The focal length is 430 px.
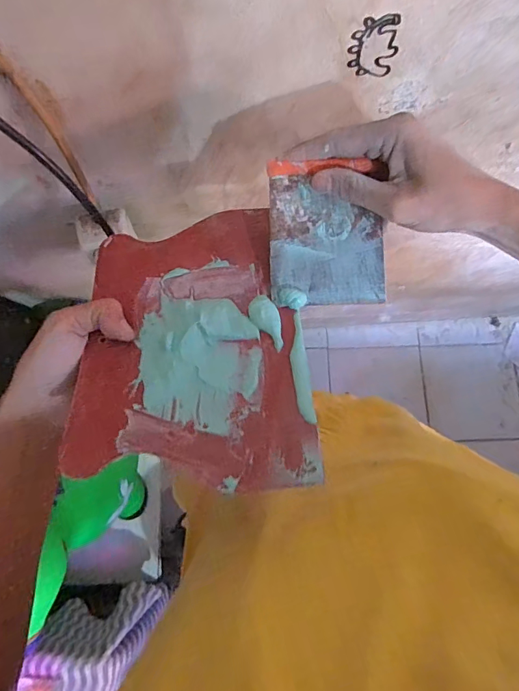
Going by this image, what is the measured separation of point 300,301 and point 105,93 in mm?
238

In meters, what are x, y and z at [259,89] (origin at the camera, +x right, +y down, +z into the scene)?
(0.000, -0.208, 0.334)

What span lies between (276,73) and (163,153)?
0.156 m

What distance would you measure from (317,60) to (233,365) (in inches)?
9.17

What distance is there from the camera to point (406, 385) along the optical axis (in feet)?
4.642

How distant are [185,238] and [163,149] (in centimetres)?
14.6

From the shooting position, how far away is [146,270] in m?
0.318

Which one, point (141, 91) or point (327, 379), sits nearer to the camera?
point (141, 91)

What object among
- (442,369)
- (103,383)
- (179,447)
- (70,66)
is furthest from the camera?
(442,369)

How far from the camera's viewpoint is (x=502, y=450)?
1.389 metres

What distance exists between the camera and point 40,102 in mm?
334

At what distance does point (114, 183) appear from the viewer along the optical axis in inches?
19.11

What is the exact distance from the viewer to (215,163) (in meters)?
0.439

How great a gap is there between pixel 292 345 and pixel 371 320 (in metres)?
1.170

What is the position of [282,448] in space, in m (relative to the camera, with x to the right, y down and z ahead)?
(0.013, 0.055, 0.244)

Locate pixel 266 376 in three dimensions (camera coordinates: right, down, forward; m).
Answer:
(0.005, 0.018, 0.270)

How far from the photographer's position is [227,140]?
0.399m

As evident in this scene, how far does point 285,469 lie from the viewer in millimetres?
238

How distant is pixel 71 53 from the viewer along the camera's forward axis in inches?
11.71

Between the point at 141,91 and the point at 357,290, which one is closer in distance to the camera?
the point at 357,290

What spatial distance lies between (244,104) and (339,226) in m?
0.149

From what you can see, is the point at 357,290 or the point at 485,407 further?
the point at 485,407

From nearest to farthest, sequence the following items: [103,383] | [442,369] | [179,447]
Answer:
[179,447] < [103,383] < [442,369]
